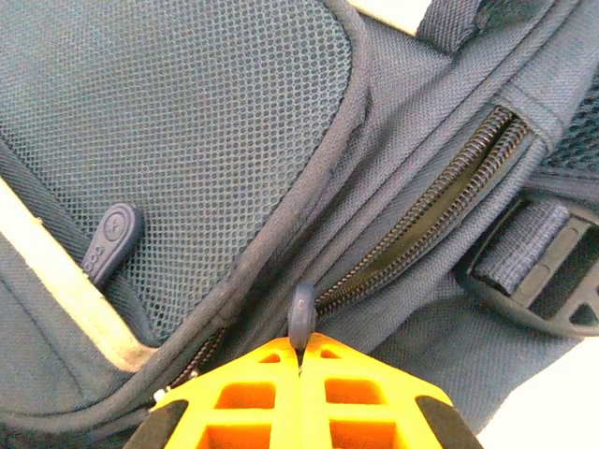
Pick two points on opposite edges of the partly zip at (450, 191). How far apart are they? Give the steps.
Real span ≈ 7.1 cm
Edge pixels: (345, 304), (519, 118)
Span in the image = √((519 - 345)² + (304 - 118)²) = 255 px
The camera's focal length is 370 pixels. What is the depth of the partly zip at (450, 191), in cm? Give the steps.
Distance from the camera = focal length · real span / span in the image = 370 · 7.1 / 255 = 10.3 cm
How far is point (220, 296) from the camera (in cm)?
9.4
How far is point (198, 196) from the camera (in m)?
0.102
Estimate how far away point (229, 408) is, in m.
0.072
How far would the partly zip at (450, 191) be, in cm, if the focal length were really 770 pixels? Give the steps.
Distance from the camera = focal length · real span / span in the image = 770 · 7.1 / 255 = 21.4 cm
